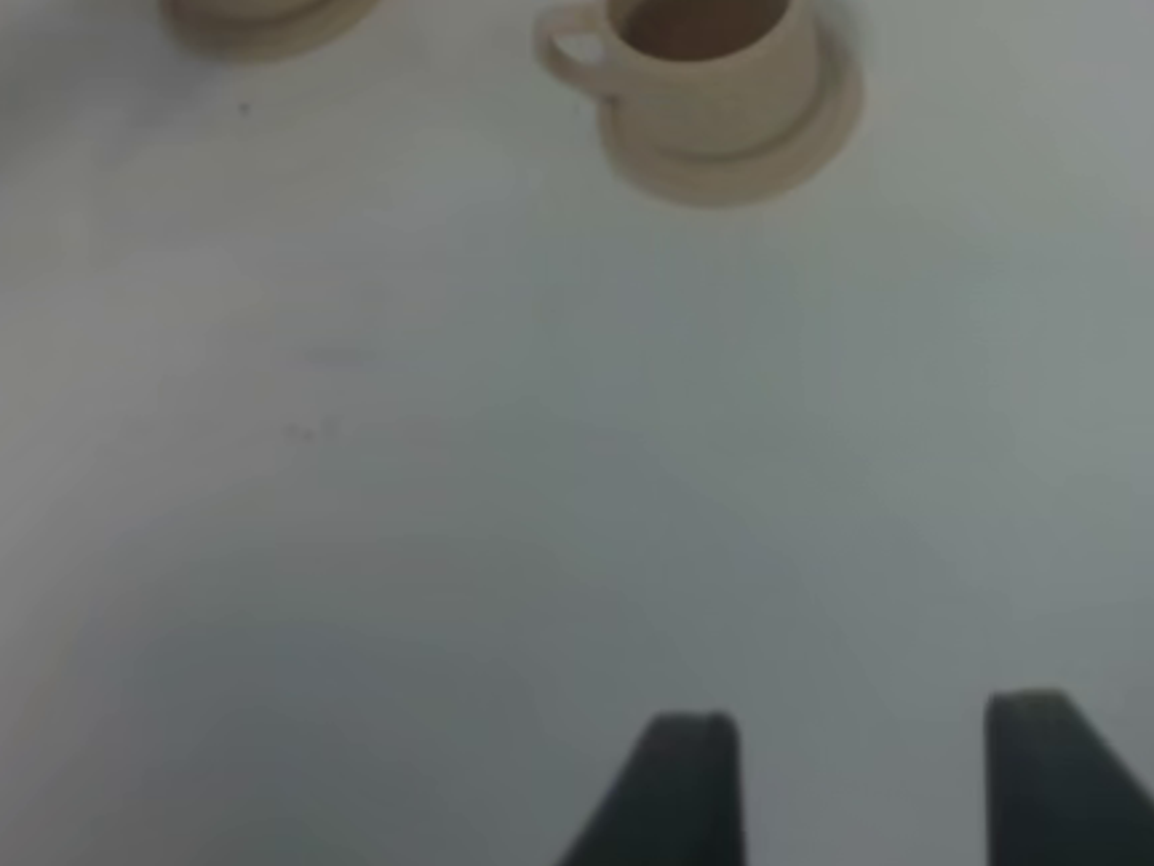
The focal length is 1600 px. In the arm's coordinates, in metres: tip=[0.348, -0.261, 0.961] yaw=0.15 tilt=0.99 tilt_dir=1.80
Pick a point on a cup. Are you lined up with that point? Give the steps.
Cup: pixel (701, 20)
Spot straight below the gripper: below the picture
Error right in the picture: about -0.042 m
Error up in the picture: about 0.247 m
Picture right, in the arm's axes = (cos(yaw), sin(yaw)) = (cos(0.15), sin(0.15)) = (0.989, 0.149)
Picture up, in the arm's axes = (-sin(yaw), cos(yaw)) = (-0.149, 0.989)
Move = error right * picture right + error up * picture up = -0.042 * (0.989, 0.149) + 0.247 * (-0.149, 0.989) = (-0.078, 0.238) m
New position = tip + move = (0.348, -0.261) + (-0.078, 0.238) = (0.270, -0.023) m
Length of the move = sqrt((-0.078)^2 + 0.238^2) = 0.250 m
Lined up (within 0.02 m)? 0.250 >= 0.02, so no
